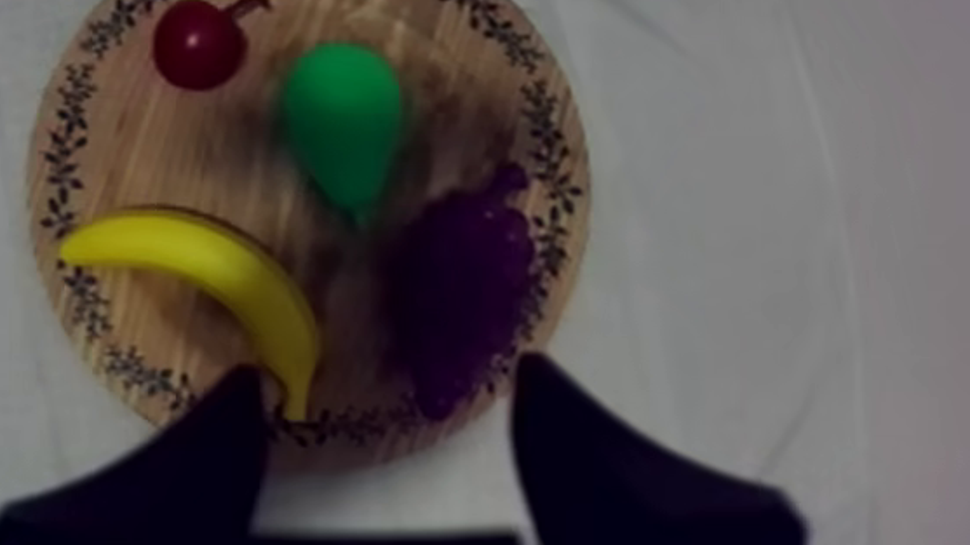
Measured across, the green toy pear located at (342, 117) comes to 6.4 cm.
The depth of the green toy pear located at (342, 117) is 31.8 cm.
